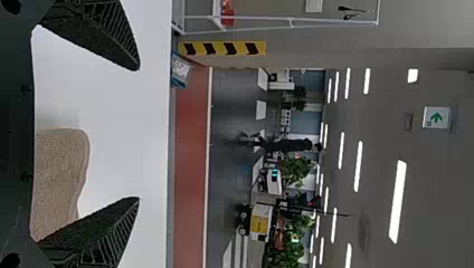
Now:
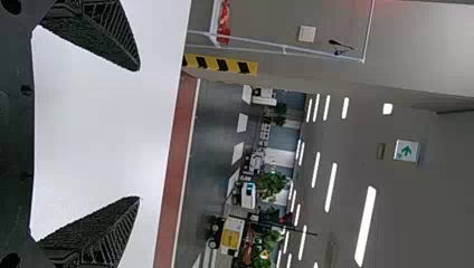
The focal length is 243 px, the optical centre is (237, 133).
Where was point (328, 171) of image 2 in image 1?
[354, 150]
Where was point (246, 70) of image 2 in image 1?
[255, 51]
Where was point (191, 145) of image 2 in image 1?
[210, 135]
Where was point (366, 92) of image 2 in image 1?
[384, 58]
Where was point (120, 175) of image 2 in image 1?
[115, 136]
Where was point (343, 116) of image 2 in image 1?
[365, 91]
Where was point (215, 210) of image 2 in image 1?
[242, 198]
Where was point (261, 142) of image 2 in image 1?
[282, 128]
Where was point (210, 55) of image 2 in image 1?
[217, 39]
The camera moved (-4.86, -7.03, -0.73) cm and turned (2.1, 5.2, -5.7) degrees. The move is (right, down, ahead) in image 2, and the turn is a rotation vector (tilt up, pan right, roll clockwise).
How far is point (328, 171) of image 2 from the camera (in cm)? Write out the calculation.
Match in image 1: (354, 150)
Lens distortion: small
Corrected for the turn = (354, 150) rotated by (-2.1, -5.2, 5.7) degrees = (326, 168)
Parallax in y = 168 − 171 = -3 px, too small to triangulate
Depth by eye ≈ 689.7 cm
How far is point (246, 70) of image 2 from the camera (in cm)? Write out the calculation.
Match in image 1: (255, 51)
Lens distortion: small
Corrected for the turn = (255, 51) rotated by (-2.1, -5.2, 5.7) degrees = (240, 62)
Parallax in y = 62 − 70 = -8 px, too small to triangulate
Depth by eye ≈ 207.7 cm
